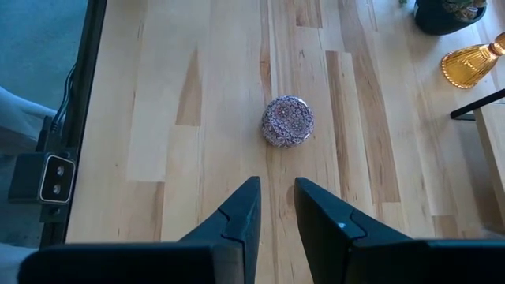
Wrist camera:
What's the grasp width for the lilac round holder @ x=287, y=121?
6.3 centimeters
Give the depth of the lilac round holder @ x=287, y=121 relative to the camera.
30.6 centimeters
